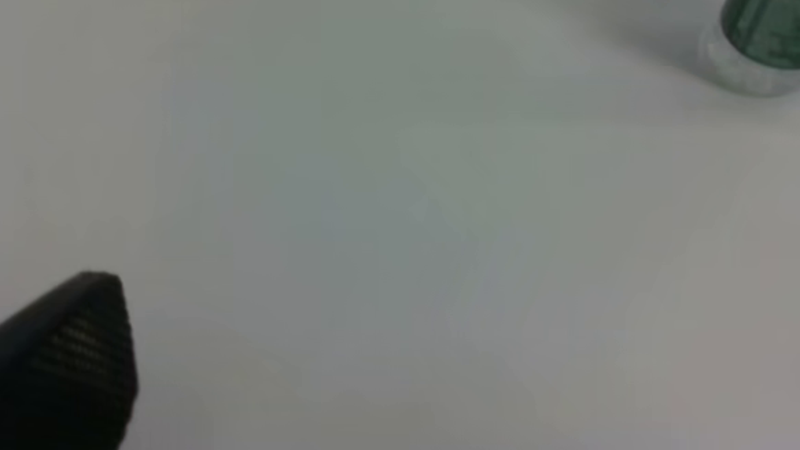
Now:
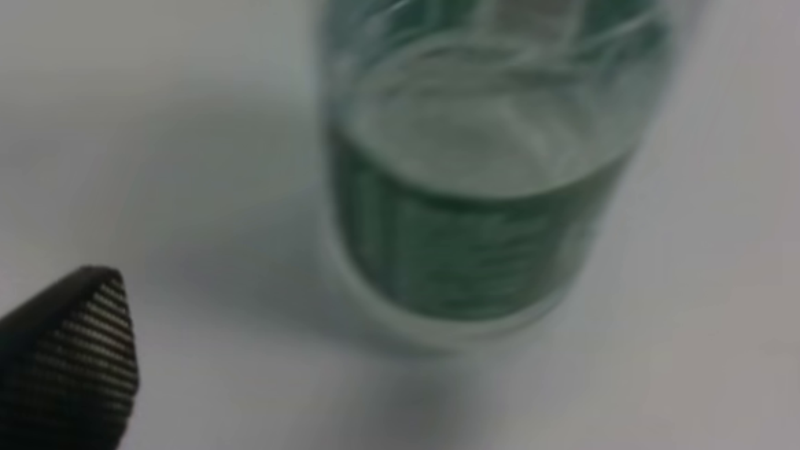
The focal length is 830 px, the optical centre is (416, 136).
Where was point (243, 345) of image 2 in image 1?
[643, 94]
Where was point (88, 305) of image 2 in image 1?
on the gripper
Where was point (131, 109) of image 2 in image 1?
[603, 13]
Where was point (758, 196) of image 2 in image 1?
out of view
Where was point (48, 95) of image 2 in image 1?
[572, 3]
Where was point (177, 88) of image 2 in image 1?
[621, 9]
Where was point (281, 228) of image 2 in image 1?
[659, 63]
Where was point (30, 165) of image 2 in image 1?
[567, 25]
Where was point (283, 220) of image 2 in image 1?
[659, 61]
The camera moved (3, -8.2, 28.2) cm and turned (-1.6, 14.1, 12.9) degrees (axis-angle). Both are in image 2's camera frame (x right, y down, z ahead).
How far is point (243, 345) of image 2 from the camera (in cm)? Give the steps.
Same point in image 1: (643, 94)
Lens distortion: small
With the camera's turn undone = (643, 94) rotated by (1.6, -14.1, -12.9) degrees = (418, 47)
Shift in y = 47 - 345 = -298 px
Pixels from centre = 47 - 136 = -89 px
Depth = (focal length * move down - pixels from centre * move ahead) / shift = (830 * (-8.2) - (-89) * 28.2) / (-298) = (-6806 - (-2509.8)) / (-298) = -4296.2 / (-298) = 14.4 cm
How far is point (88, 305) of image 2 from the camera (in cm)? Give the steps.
Same point in image 1: it moves with the camera, so can't triangulate
Estimated depth ~ 10.5 cm
